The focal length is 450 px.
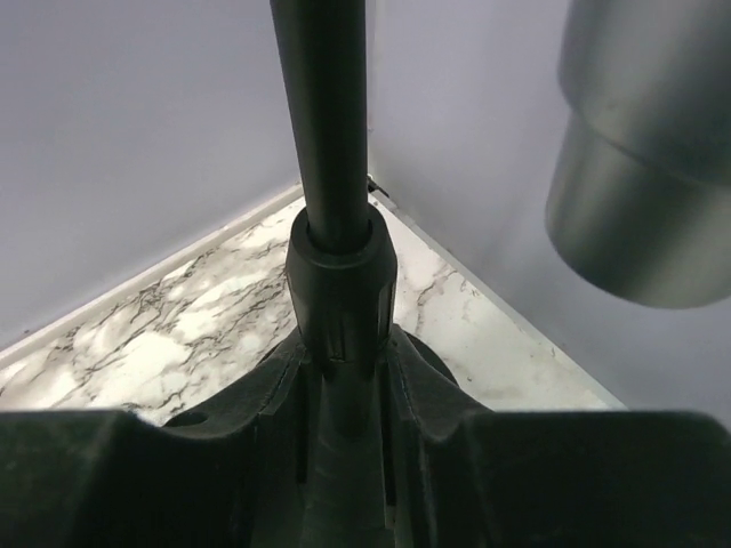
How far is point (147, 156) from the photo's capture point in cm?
21.8

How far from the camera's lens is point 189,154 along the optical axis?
0.234 meters

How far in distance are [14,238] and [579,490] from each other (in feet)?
0.799

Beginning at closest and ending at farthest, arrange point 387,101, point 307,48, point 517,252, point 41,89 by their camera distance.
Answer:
point 307,48 < point 41,89 < point 517,252 < point 387,101

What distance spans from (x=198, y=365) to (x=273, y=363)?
139mm

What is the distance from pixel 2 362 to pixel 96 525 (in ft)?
0.819

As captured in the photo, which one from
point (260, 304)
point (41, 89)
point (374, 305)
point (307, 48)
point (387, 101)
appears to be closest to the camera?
point (307, 48)

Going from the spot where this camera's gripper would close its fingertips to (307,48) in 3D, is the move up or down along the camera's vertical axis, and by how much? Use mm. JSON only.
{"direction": "up", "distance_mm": 48}

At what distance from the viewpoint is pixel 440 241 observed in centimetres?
32.1

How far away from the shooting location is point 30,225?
20.0 centimetres

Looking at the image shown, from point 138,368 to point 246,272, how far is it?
2.95 inches

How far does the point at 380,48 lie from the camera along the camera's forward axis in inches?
10.84

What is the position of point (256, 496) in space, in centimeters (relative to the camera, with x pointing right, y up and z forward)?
(-1.7, -3.3, 6.7)

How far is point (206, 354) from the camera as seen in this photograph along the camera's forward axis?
23.1 centimetres

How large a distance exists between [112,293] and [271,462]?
8.35 inches

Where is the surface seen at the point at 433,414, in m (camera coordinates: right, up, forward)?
(0.011, -0.023, 0.075)

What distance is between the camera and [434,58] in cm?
24.9

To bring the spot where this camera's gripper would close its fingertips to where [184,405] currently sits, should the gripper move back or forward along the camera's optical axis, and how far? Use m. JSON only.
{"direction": "forward", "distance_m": 0.067}

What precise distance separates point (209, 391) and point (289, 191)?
0.461 ft

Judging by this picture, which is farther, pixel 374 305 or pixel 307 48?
pixel 374 305

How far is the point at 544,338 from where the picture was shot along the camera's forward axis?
262 millimetres

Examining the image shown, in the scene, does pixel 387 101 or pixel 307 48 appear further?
pixel 387 101

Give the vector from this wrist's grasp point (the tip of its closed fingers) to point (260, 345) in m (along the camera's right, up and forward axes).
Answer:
(-0.050, -0.017, 0.087)

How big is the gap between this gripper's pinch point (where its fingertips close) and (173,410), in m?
0.118

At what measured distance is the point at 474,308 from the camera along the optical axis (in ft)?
0.842

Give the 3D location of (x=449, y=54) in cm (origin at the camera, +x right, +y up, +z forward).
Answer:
(4.3, 11.9, 23.8)
